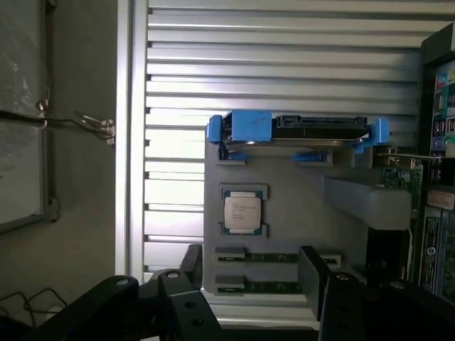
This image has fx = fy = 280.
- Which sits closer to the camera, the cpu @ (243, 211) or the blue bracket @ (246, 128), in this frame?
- The blue bracket.
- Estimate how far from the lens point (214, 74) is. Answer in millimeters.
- 341 mm.
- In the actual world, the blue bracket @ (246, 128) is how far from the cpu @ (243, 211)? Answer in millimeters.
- 161 mm.
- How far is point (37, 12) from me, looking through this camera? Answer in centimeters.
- 107.3 cm.
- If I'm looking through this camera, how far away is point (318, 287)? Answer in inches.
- 4.1 in.
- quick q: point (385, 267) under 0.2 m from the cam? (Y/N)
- N.
